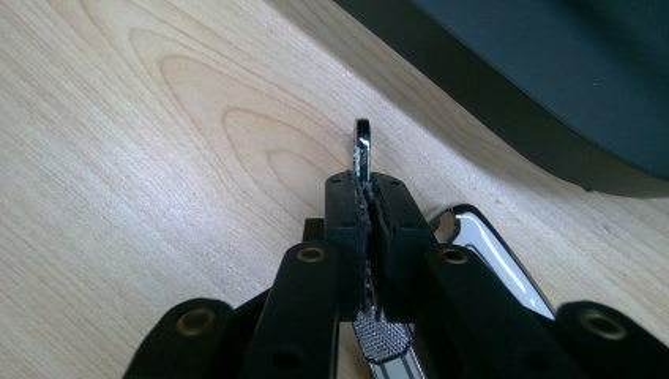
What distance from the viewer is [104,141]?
11.8 centimetres

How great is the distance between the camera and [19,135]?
118 millimetres

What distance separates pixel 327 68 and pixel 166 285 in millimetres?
93

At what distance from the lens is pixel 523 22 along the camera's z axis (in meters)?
0.121

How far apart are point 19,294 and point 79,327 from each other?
0.023 meters

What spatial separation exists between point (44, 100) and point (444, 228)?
0.140 meters

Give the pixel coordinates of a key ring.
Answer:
[360,150]

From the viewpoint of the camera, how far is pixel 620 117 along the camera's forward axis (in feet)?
0.393

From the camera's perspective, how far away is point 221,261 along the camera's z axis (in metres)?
0.117

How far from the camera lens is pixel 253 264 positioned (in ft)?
0.383

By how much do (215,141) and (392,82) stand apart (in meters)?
0.065

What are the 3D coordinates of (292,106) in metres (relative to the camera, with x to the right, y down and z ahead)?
(-0.014, -0.029, 0.120)

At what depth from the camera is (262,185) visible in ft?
0.388

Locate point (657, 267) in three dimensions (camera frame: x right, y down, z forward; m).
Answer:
(0.113, 0.027, 0.120)

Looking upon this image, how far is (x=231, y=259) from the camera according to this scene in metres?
0.117
